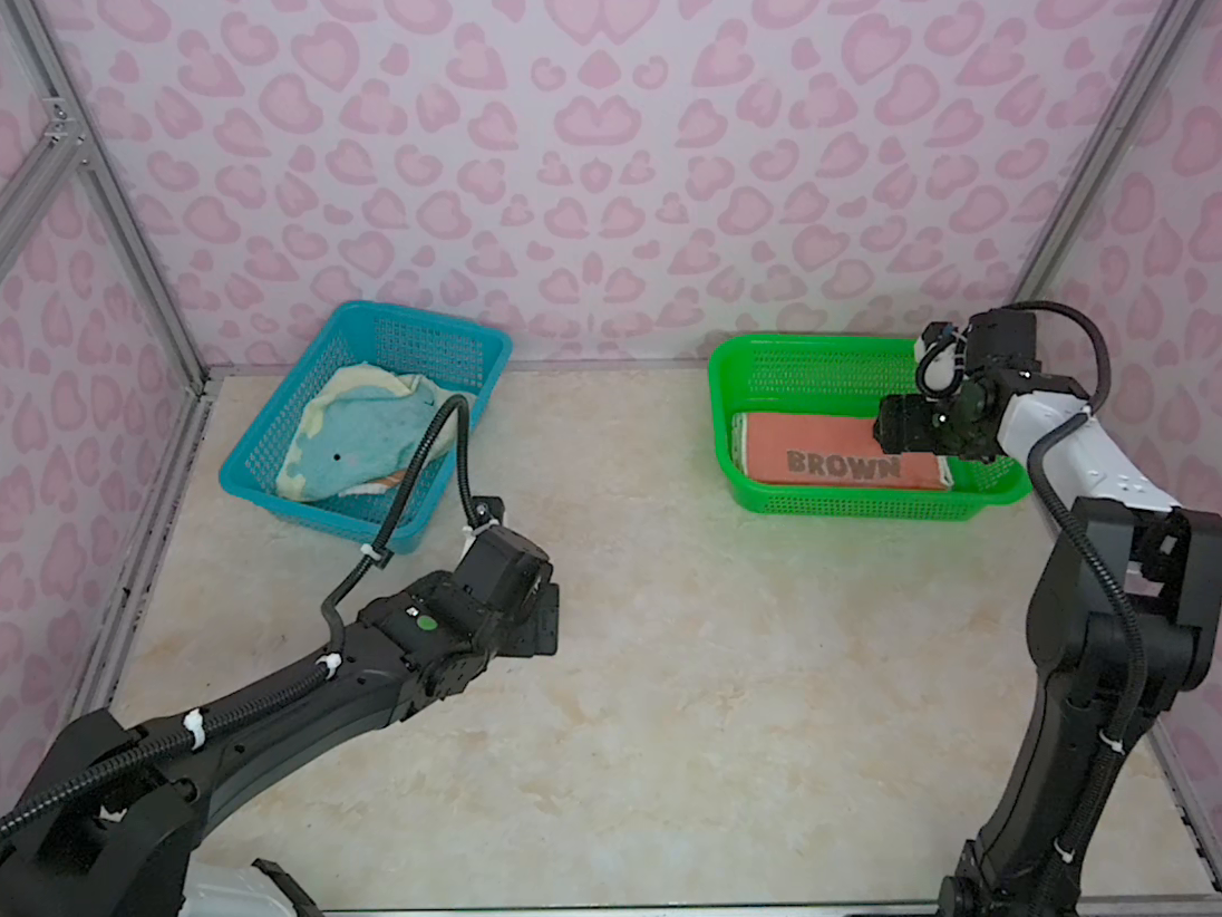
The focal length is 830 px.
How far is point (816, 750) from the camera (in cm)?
87.7
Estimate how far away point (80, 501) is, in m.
1.000
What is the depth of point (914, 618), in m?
0.977
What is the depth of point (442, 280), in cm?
115.3
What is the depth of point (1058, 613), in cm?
55.7
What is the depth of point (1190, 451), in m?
0.904
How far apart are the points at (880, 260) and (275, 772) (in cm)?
98.5
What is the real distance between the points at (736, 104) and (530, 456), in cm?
50.6
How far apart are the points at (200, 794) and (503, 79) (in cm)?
79.1
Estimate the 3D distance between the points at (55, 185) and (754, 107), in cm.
77.5
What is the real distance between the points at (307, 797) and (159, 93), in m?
0.787
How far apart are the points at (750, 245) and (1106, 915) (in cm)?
81.7
